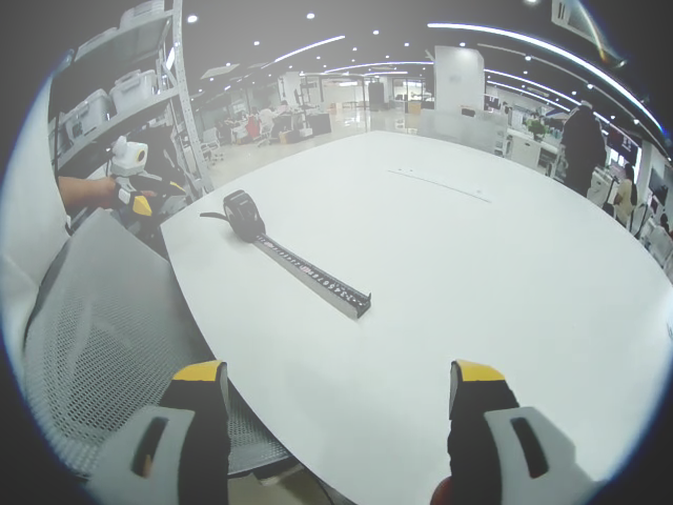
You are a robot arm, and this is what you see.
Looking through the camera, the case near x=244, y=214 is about 352 millimeters away.
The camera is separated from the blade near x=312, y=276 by 289 millimeters.
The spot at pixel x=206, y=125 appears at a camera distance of 4396 millimeters.
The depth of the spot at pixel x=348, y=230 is 375 millimeters.
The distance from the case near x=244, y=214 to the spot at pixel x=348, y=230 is 182 millimeters.
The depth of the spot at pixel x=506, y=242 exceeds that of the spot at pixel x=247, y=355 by 98 millimeters.
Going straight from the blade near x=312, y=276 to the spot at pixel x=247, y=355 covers 130 millimeters.
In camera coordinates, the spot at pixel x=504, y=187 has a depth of 489 millimeters.
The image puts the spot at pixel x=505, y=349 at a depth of 187 millimeters.
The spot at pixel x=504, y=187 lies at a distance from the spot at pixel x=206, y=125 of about 6616 millimeters.
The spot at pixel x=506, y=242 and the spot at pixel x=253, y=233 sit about 455 millimeters from each other.
